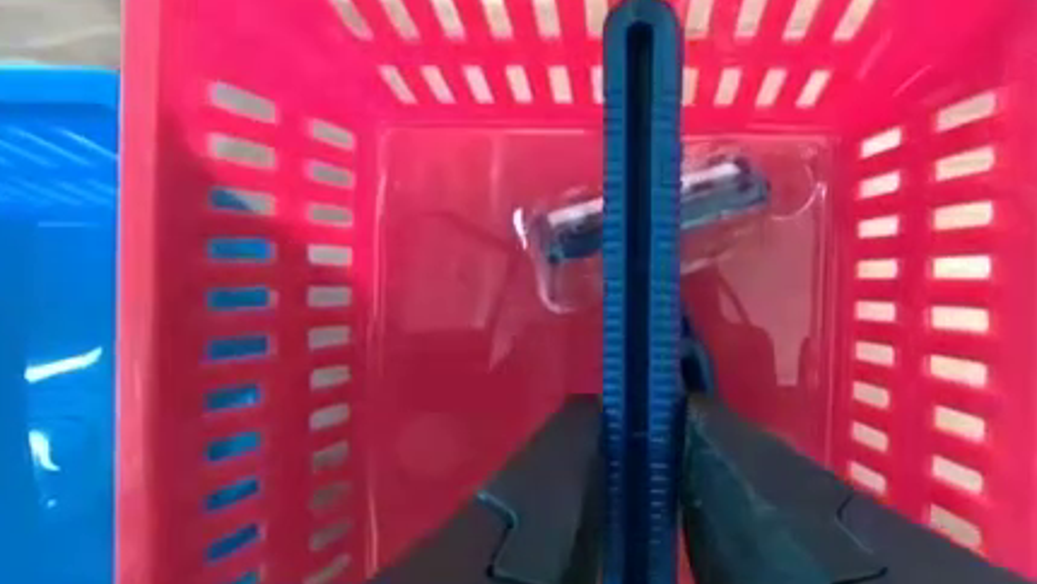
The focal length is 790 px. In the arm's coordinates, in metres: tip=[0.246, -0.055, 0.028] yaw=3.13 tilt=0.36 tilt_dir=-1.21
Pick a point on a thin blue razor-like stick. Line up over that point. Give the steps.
Thin blue razor-like stick: at (640, 162)
Spot straight below the gripper: (657, 441)
Error right in the picture ≈ -0.001 m
Error up in the picture ≈ 0.036 m
Picture right, in the arm's axes = (cos(yaw), sin(yaw)) = (cos(3.13), sin(3.13)) = (-1.000, 0.012)
Picture up, in the arm's axes = (-sin(yaw), cos(yaw)) = (-0.012, -1.000)
Move = error right × picture right + error up × picture up = -0.001 × (-1.000, 0.012) + 0.036 × (-0.012, -1.000) = (0.001, -0.036) m
Goal = tip + move = (0.246, -0.055) + (0.001, -0.036) = (0.247, -0.091) m
Distance to move = √(0.001² + (-0.036)²) = 0.036 m
Already lined up (within 0.02 m)? 0.036 ≥ 0.02, so no
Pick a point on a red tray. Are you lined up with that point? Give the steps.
Red tray: at (198, 235)
Spot straight below the gripper: (657, 441)
Error right in the picture ≈ -0.060 m
Error up in the picture ≈ 0.028 m
Picture right, in the arm's axes = (cos(yaw), sin(yaw)) = (cos(3.13), sin(3.13)) = (-1.000, 0.012)
Picture up, in the arm's axes = (-sin(yaw), cos(yaw)) = (-0.012, -1.000)
Move = error right × picture right + error up × picture up = -0.060 × (-1.000, 0.012) + 0.028 × (-0.012, -1.000) = (0.060, -0.029) m
Goal = tip + move = (0.246, -0.055) + (0.060, -0.029) = (0.306, -0.084) m
Distance to move = √(0.060² + (-0.029)²) = 0.067 m
Lined up (within 0.02 m)? 0.067 ≥ 0.02, so no
